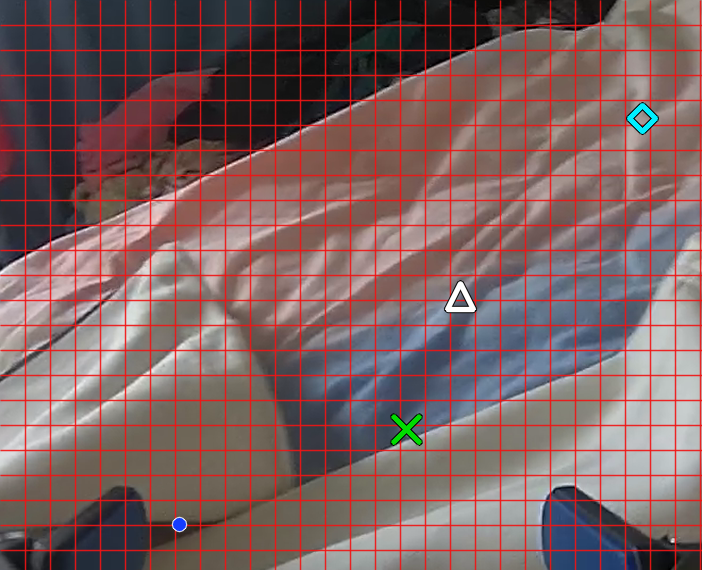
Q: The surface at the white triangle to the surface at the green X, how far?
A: 9.4 cm
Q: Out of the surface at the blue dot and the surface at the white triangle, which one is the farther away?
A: the surface at the white triangle
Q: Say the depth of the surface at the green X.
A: 31.4 cm
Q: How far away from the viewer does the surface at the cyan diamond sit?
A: 48.7 cm
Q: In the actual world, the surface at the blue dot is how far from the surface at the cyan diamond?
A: 38.1 cm
